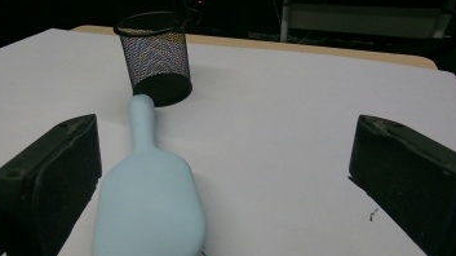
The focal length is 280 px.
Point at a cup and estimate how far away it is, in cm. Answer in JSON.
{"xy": [156, 56], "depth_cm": 32.5}
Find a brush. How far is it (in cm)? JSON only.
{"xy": [149, 199], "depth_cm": 19.6}
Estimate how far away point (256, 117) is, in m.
0.328
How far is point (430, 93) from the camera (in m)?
0.339
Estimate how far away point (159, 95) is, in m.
0.355
